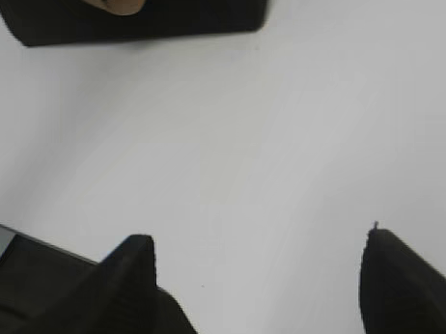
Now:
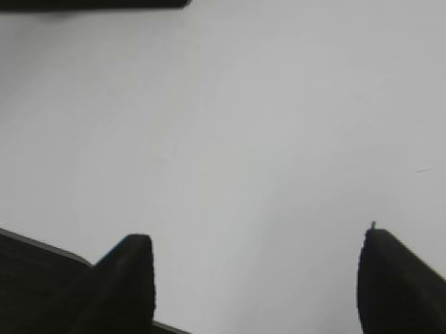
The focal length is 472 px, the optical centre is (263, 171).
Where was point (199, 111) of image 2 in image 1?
[273, 140]
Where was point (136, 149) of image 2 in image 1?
[214, 179]
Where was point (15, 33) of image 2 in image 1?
[101, 65]
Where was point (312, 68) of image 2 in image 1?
[386, 90]
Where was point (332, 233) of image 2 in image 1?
hidden
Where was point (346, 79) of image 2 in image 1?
[422, 101]
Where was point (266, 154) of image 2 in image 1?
[341, 184]
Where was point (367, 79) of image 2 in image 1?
[445, 101]
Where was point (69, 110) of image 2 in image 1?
[151, 141]
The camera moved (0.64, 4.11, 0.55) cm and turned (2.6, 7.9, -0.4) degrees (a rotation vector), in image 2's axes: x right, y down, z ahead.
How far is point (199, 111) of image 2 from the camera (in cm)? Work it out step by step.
Same point in image 1: (273, 140)
Lens distortion: small
Without the rotation = (273, 140) rotated by (-2.6, -7.9, 0.4) degrees = (208, 161)
Disparity in y = 161 - 111 = 50 px
Pixels from centre = 161 - 171 = -10 px
Depth = (focal length * move down - pixels from centre * move ahead) / disparity = (472 * 4.11 - (-10) * 0.55) / 50 = (1939.92 - (-5.5)) / 50 = 1945.42 / 50 = 38.9 cm
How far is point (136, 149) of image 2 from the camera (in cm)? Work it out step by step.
Same point in image 1: (214, 179)
Lens distortion: small
Without the rotation = (214, 179) rotated by (-2.6, -7.9, 0.4) degrees = (147, 200)
Disparity in y = 200 - 149 = 51 px
Pixels from centre = 200 - 171 = 29 px
Depth = (focal length * move down - pixels from centre * move ahead) / disparity = (472 * 4.11 - 29 * 0.55) / 51 = (1939.92 - 15.95) / 51 = 1923.97 / 51 = 37.7 cm
